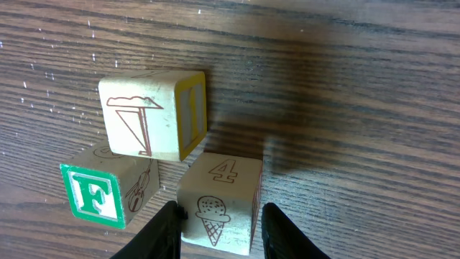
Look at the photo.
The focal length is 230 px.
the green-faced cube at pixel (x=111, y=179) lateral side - left
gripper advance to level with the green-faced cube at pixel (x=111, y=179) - 0.7 centimeters
